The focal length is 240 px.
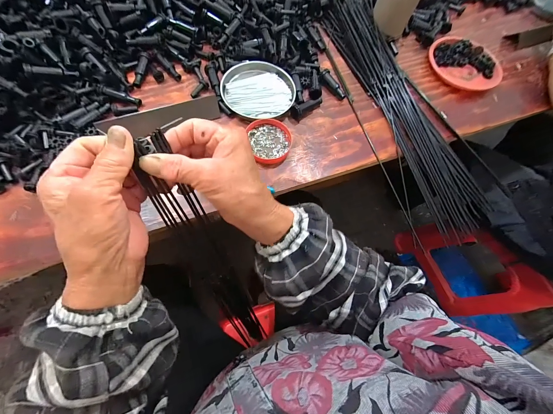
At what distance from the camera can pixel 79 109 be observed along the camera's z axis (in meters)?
0.384

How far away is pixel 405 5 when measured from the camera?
1.627 ft

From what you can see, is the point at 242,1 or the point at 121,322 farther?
the point at 242,1

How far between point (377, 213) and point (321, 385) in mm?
1109

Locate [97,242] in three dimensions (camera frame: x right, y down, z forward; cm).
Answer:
(-12.8, 2.6, 17.0)

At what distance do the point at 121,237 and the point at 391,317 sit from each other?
0.263m

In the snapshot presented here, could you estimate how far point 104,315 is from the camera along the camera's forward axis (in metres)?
0.184

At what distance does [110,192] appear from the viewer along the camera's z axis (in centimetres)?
17.3

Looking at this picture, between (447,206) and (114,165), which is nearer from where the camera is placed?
(114,165)

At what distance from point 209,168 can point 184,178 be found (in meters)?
0.023

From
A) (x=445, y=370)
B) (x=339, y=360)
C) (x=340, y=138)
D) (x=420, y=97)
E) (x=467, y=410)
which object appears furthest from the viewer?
(x=420, y=97)

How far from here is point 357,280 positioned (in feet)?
0.885

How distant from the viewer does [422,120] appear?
0.460 m

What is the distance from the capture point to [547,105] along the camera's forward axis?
0.549 meters

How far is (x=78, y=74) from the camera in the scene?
0.406m

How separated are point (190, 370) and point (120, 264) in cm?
42.9

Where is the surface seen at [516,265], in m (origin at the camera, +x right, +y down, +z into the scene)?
(0.708, 0.172, 0.700)

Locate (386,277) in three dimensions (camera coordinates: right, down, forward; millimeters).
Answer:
(127, 81, 274)

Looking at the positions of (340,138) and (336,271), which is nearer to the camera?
(336,271)

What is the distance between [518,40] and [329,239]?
2.717 feet

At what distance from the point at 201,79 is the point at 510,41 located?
2.663 ft

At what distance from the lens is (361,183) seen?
3.936ft

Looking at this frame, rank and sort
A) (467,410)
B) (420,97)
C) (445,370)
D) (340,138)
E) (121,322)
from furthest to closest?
(420,97)
(340,138)
(121,322)
(445,370)
(467,410)
